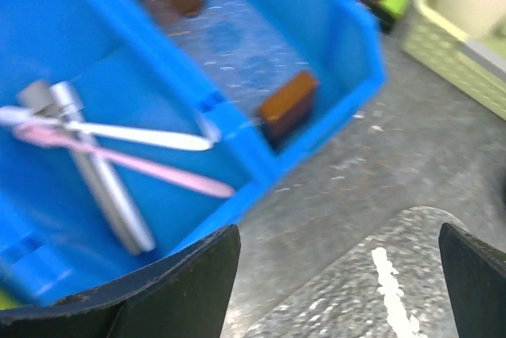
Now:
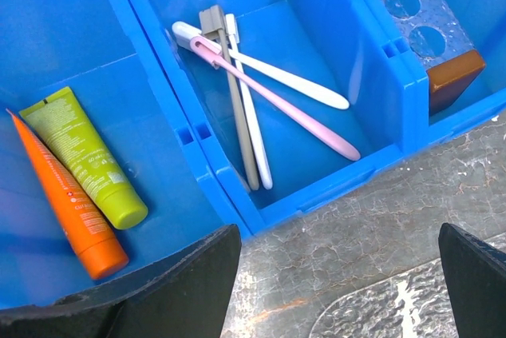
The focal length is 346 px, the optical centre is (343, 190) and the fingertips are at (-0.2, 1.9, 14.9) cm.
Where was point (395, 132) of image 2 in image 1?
[246, 171]
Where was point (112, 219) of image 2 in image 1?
out of view
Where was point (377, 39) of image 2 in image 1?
[189, 97]
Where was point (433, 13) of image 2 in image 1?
[258, 39]
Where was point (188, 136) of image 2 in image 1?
[18, 252]
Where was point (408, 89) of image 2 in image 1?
[231, 139]
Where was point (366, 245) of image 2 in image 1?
[262, 273]
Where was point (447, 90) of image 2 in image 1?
[290, 114]
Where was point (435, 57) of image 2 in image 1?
[269, 86]
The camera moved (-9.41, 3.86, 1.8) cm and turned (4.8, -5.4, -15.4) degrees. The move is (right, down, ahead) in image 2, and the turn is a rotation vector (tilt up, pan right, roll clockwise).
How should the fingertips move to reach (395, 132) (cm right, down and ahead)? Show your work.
Match in image 1: (246, 171)
Lens distortion: small
With the camera's turn undone = (246, 171) rotated by (-4.8, 5.4, 15.4) degrees = (285, 180)
Parallax in x = 285 - 395 = -110 px
Pixels from centre = 285 - 343 = -58 px
Depth = (focal length * move right - pixels from centre * move ahead) / parallax = (346 * (-9.41) - (-58) * 1.8) / (-110) = (-3255.86 - (-104.4)) / (-110) = -3151.46 / (-110) = 28.6 cm
Right of the camera = (x - centre x) * depth / focal length = (395 - 343) * 28.6 / 346 = 4.3 cm
Down from the camera = (y - centre y) * depth / focal length = (132 - 190) * 28.6 / 346 = -4.8 cm
From the fingertips = (right, down, depth) - fingertips = (4.3, -4.8, 28.6) - (-0.2, 1.9, 14.9) = (4.5, -6.7, 13.7) cm
Would the fingertips close on that exact spot? no
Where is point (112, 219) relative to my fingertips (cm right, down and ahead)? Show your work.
Match in image 1: out of view, so can't triangulate
Depth ≈ 27.6 cm
Right of the camera ≈ -18.6 cm
Down from the camera ≈ 2.3 cm
From the fingertips = (right, down, depth) - fingertips = (-18.6, 2.3, 27.6) - (-0.2, 1.9, 14.9) = (-18.4, 0.4, 12.7) cm
Would the fingertips close on that exact spot? no
